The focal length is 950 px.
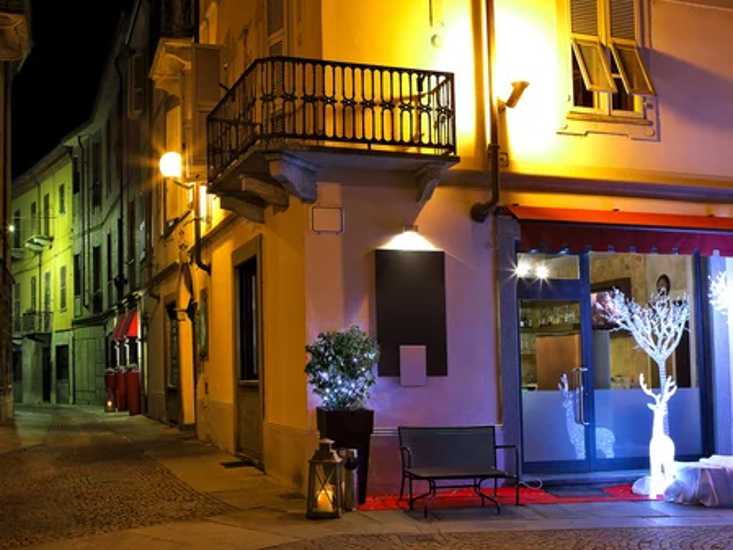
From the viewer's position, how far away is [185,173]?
53.6 feet

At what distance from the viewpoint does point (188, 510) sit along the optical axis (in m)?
10.4

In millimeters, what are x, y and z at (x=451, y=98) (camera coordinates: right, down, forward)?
(984, -2043, 11047)

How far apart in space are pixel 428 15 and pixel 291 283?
3.70m

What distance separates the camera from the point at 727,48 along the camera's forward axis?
13.1 meters

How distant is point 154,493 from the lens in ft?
37.9

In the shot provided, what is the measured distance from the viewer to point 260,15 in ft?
43.7

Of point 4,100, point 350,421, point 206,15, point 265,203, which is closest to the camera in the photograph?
point 350,421

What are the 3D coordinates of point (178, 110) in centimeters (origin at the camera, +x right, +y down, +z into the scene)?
(-400, -351, 2035)

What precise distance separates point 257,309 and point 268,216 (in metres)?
1.51

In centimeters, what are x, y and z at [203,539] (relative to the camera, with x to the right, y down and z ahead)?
(-149, 241, 869)

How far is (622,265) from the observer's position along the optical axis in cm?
1304

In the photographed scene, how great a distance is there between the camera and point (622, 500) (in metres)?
11.1

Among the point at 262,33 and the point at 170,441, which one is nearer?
the point at 262,33

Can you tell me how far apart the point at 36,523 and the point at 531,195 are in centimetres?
691

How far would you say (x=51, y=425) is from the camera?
23.5 meters

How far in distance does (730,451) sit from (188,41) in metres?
11.8

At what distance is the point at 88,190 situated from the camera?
35.8 meters

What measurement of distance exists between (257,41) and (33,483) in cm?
674

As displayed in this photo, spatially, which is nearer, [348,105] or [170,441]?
[348,105]

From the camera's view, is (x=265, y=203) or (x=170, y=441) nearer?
(x=265, y=203)

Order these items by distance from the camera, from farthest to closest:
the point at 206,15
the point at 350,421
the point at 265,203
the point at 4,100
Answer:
the point at 4,100 → the point at 206,15 → the point at 265,203 → the point at 350,421

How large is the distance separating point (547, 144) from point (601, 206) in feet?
3.56
